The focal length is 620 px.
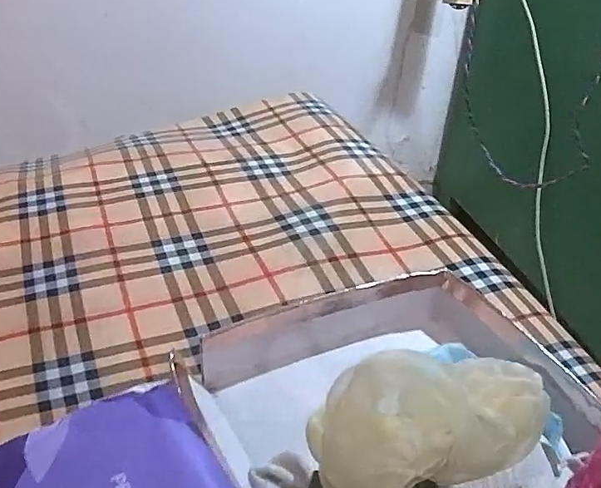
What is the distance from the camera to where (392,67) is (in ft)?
3.679

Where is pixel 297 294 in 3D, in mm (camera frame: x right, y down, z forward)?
(-2, 33, 412)

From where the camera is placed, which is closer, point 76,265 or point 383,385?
point 383,385

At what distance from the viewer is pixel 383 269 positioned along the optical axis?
1.441ft

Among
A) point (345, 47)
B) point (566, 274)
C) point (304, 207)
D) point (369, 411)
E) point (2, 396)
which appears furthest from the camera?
point (345, 47)

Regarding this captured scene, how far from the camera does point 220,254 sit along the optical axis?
1.460 ft

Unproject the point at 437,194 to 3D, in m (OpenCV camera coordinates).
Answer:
(0.286, -0.107, 1.294)

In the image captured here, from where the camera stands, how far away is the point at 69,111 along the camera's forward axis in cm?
94.4

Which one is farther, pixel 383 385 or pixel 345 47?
pixel 345 47

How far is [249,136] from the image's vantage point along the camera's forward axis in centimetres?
61.1

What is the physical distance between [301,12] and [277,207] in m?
0.619

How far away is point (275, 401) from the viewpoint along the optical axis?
32.8cm

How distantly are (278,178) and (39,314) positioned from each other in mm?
239

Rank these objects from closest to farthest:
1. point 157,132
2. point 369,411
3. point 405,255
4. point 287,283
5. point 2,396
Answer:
1. point 369,411
2. point 2,396
3. point 287,283
4. point 405,255
5. point 157,132

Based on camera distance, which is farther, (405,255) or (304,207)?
(304,207)

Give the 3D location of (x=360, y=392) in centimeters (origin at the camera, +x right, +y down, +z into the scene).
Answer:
(1.2, 3.1, 12.6)

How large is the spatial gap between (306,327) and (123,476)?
0.554 ft

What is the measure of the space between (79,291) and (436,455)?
0.332 metres

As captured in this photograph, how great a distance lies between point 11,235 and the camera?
0.441 metres

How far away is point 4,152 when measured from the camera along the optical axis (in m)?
0.932

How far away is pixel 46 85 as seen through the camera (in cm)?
90.5

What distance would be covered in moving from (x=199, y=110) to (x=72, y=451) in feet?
2.881

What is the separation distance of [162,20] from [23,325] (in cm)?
68.6
